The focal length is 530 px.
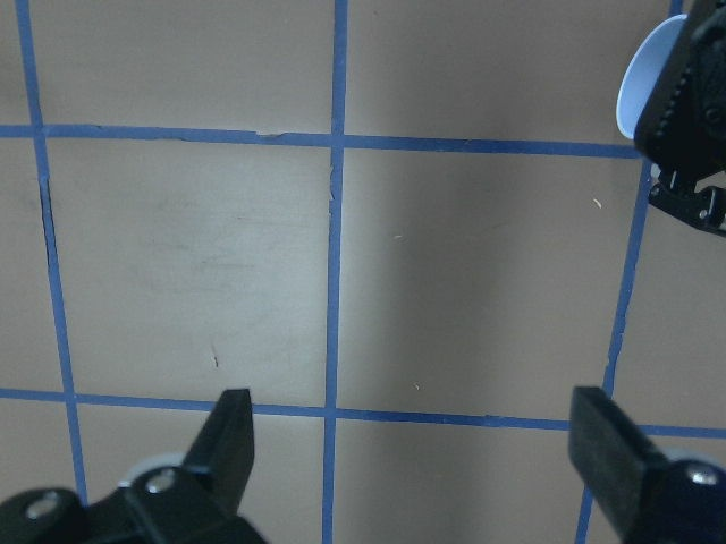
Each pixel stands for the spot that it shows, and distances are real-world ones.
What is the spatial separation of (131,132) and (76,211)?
0.272ft

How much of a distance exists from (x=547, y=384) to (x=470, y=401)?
0.222ft

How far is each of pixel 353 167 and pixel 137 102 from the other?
6.85 inches

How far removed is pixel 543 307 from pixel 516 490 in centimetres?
17.8

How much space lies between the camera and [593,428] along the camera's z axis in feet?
0.421

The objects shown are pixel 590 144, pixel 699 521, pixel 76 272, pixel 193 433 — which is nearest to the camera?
pixel 699 521

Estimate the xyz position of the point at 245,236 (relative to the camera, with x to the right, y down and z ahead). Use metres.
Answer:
(-0.104, -0.028, 0.435)

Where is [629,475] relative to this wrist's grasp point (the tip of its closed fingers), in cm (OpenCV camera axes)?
(4.2, 0.4, -4.9)

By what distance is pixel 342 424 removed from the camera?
477mm

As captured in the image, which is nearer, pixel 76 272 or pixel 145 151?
pixel 145 151

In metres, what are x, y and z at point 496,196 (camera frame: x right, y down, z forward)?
(0.098, -0.058, 0.417)

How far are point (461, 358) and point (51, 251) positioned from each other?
358 mm

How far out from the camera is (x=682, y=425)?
46.3 centimetres

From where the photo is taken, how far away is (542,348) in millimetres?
449

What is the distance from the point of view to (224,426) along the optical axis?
12.1 centimetres

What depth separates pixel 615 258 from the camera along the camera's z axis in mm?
426

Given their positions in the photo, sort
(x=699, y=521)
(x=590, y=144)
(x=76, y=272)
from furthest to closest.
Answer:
(x=76, y=272) → (x=590, y=144) → (x=699, y=521)

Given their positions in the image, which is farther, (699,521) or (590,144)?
(590,144)

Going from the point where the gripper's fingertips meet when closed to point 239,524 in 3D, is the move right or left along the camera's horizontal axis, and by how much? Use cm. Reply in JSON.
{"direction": "left", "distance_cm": 3.2}

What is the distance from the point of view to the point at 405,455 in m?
0.482

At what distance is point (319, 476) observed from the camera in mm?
493

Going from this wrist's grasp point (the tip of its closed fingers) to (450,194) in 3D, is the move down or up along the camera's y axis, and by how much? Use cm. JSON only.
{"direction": "up", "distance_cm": 9.8}

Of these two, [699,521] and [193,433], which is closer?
[699,521]

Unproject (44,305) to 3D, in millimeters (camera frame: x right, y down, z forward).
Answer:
(-284, 31, 459)

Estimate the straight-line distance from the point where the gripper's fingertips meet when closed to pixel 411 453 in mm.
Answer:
349

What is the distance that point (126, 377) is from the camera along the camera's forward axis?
47.5cm

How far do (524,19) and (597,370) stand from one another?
0.287m
